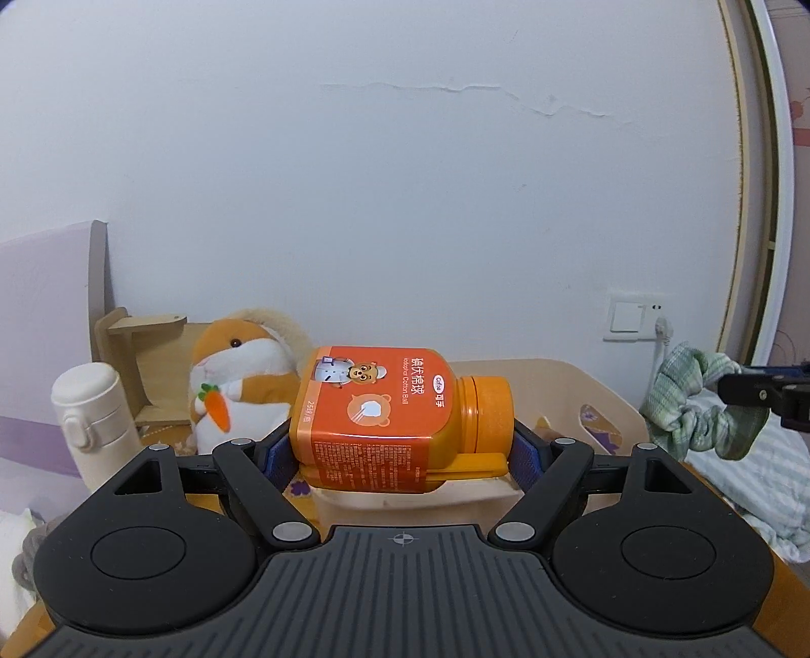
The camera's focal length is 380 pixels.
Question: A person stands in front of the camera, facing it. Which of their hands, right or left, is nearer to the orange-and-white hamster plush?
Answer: Right

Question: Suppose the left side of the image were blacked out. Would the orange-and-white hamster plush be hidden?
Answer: Yes

